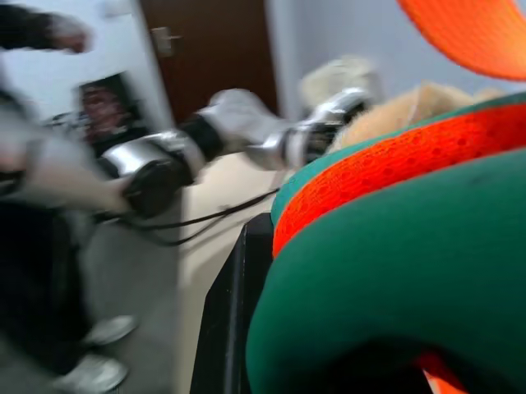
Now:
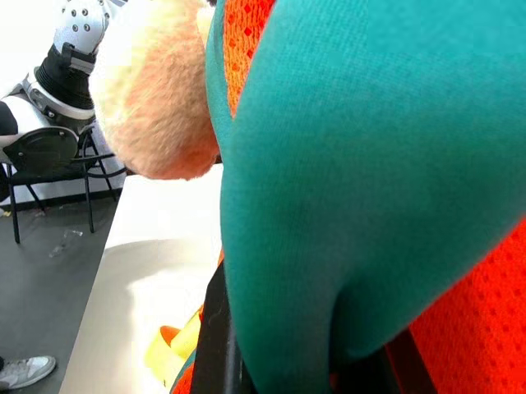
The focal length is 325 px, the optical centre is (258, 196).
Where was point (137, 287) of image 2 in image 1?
hidden
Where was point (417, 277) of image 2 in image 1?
out of view
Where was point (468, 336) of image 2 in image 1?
out of view
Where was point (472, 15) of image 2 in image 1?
out of view
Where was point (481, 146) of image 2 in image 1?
out of view
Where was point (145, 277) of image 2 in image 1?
hidden
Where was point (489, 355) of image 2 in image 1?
out of view
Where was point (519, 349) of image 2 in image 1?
out of view
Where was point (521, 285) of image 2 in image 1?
out of view
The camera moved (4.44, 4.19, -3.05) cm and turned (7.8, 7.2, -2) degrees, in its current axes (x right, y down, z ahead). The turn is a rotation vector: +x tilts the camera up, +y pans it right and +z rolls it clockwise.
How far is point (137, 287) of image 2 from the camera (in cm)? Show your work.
In image 1: hidden, so can't triangulate
Depth by eye ≈ 39.3 cm
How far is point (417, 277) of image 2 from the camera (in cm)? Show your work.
In image 1: out of view, so can't triangulate
Depth by eye ≈ 5.5 cm
